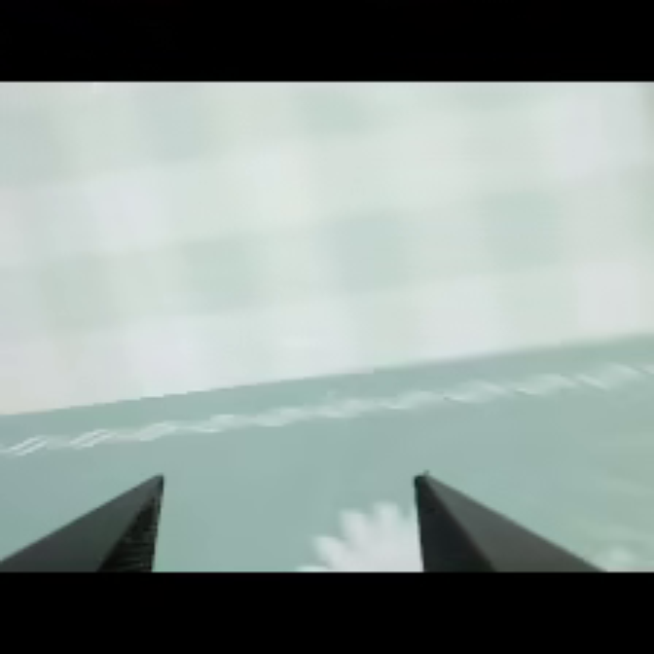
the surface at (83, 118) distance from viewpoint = 35.3 centimeters.
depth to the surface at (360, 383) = 37.1 centimeters.
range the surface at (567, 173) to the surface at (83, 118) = 25.7 centimeters.
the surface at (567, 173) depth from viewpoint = 35.3 centimeters.
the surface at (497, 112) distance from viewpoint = 34.9 centimeters.
